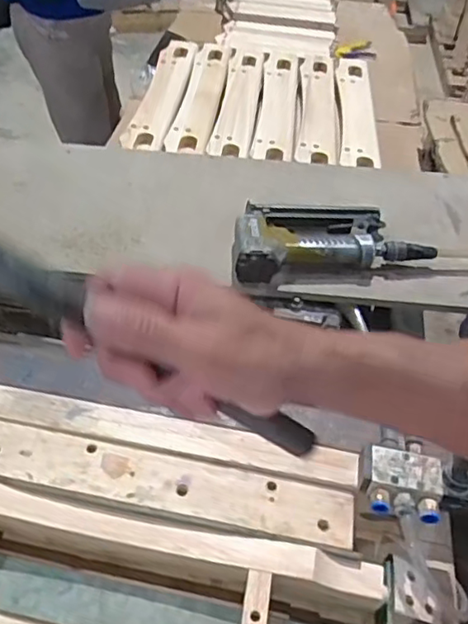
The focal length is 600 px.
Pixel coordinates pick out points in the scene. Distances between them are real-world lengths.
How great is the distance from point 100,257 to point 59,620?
0.402 meters

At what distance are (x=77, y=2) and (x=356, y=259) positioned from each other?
1256mm

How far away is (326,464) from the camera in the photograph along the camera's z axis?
0.610m

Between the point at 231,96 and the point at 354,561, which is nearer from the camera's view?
the point at 354,561

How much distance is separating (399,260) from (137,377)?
1.599 ft

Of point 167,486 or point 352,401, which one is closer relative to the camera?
point 352,401

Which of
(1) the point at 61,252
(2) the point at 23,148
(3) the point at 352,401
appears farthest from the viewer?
(2) the point at 23,148

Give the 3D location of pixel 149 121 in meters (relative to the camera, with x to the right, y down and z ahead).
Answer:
(-0.153, -0.346, 1.067)

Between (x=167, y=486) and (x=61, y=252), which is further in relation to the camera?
(x=61, y=252)

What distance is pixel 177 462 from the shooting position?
1.979ft

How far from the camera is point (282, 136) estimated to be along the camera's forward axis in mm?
1051

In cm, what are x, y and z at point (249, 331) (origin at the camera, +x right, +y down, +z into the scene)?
(0.9, 1.0, 33.0)

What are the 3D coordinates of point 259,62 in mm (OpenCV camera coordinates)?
(56, -547, 1288)

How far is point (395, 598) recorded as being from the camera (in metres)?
0.564

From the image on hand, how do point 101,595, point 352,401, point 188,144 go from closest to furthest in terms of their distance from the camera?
point 352,401
point 101,595
point 188,144

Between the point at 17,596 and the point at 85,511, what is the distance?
93 millimetres

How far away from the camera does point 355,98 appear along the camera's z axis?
1.276 metres

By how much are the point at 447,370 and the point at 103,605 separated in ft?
1.246

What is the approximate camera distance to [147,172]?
87.1cm

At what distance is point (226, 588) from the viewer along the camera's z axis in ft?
1.962

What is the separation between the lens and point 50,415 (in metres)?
0.623

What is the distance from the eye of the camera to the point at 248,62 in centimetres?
128.2

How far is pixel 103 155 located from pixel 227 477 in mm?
542
